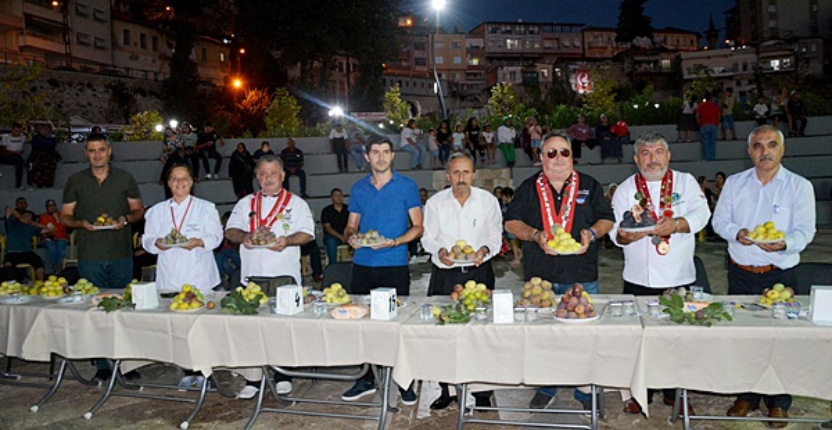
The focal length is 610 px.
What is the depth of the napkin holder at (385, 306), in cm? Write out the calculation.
Opposite edges: (383, 287), (383, 320)
Real size ≈ 19.6 cm
Apparent size = 320 - 287 = 33 px
Distance from the camera = focal length · real size / apparent size = 610 · 19.6 / 33 = 362.3 cm
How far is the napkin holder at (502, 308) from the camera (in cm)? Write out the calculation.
Opposite edges: (502, 290), (503, 323)
Real size ≈ 18.7 cm
Apparent size = √((503 - 502)² + (323 - 290)²) = 33 px
Distance from the camera = focal length · real size / apparent size = 610 · 18.7 / 33 = 345.7 cm
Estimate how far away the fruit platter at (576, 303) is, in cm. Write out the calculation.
Opposite edges: (553, 316), (599, 316)
Real size ≈ 25.2 cm
Apparent size = 599 - 553 = 46 px
Distance from the camera = focal length · real size / apparent size = 610 · 25.2 / 46 = 334.2 cm
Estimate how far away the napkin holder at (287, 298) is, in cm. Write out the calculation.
Opposite edges: (289, 284), (289, 315)
Real size ≈ 19.3 cm
Apparent size = 315 - 284 = 31 px
Distance from the camera = focal length · real size / apparent size = 610 · 19.3 / 31 = 379.8 cm
